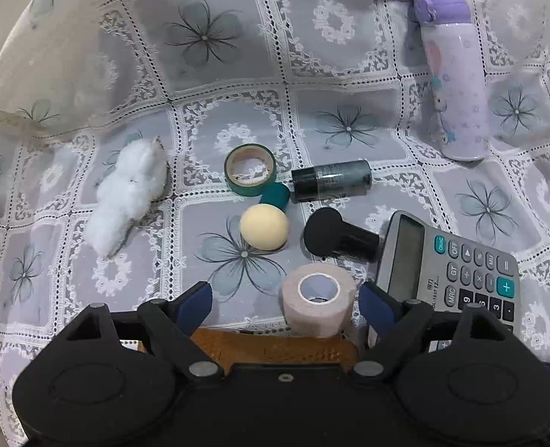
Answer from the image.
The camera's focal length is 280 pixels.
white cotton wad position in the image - [129, 198]
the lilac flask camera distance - 201 millimeters
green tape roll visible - true
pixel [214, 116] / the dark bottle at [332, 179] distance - 146 millimeters
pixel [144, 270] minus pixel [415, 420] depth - 175 millimeters
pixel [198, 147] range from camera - 278 millimeters
